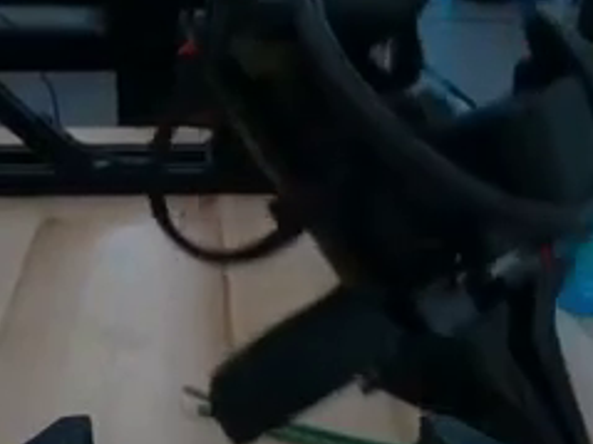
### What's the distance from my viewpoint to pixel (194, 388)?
Approx. 0.411 m

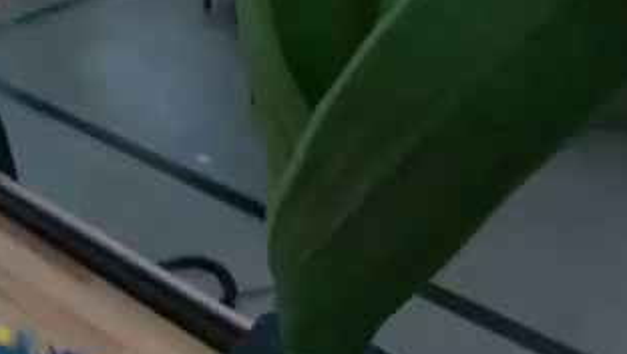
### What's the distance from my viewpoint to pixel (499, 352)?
Approx. 1.569 m

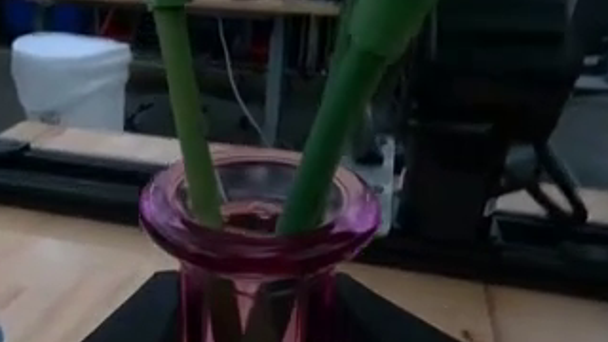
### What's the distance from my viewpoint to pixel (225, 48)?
Approx. 2.745 m

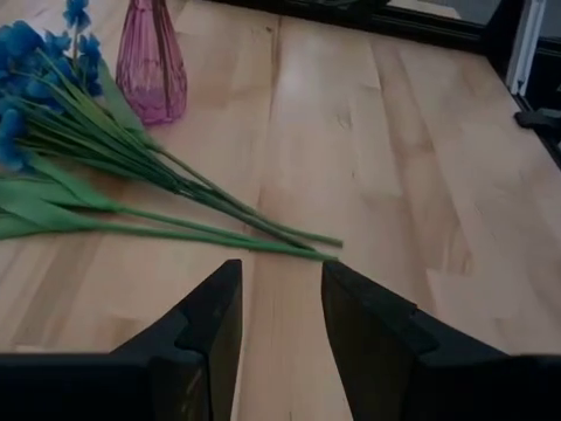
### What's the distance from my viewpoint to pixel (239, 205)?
Approx. 0.313 m

